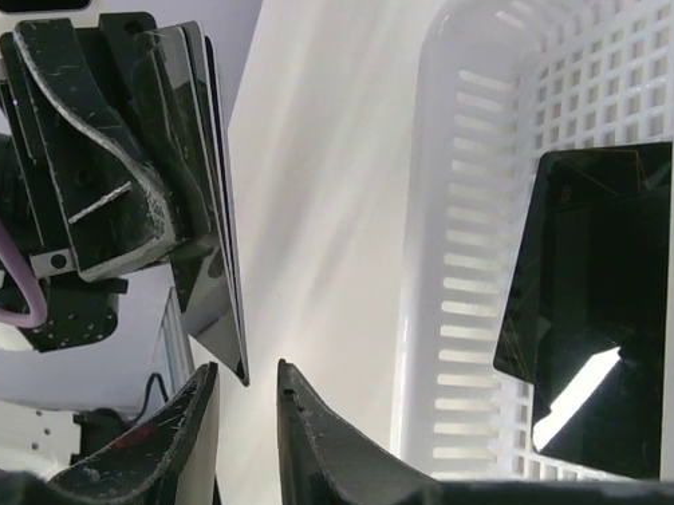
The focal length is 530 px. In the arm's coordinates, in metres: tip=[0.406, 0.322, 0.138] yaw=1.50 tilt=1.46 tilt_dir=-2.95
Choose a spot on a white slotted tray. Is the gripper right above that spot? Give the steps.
White slotted tray: pixel (539, 64)
Going straight down, the gripper lands at: (528, 408)
Error right in the picture: about 0.039 m
Error up in the picture: about 0.130 m
Picture right, in the arm's axes = (cos(yaw), sin(yaw)) = (cos(1.50), sin(1.50)) = (0.071, 0.997)
Picture up, in the arm's axes = (-sin(yaw), cos(yaw)) = (-0.997, 0.071)
Move = error right * picture right + error up * picture up = 0.039 * (0.071, 0.997) + 0.130 * (-0.997, 0.071) = (-0.127, 0.048) m
New position = tip + move = (0.406, 0.322) + (-0.127, 0.048) = (0.279, 0.370) m
Distance to move = sqrt((-0.127)^2 + 0.048^2) = 0.136 m
Lined up (within 0.02 m)? 0.136 >= 0.02, so no
